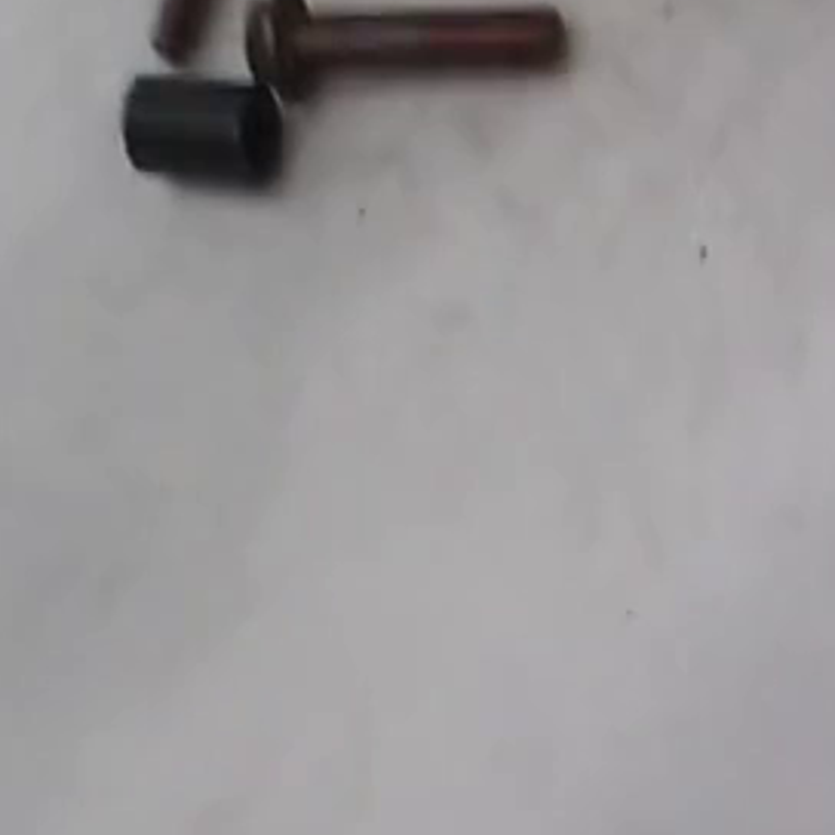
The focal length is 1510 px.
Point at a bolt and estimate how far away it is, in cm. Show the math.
Pixel: (299, 44)
Opposite edges: (245, 34), (554, 66)
Size in the image = sqrt((554 - 245)^2 + (66 - 34)^2) = 311 px
Real size: about 5.6 cm
Distance from the camera = focal length * real size / size in the image = 1510 * 5.6 / 311 = 27.2 cm
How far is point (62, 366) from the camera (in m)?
0.290
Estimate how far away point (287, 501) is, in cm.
26.9
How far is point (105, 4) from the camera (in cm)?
29.5
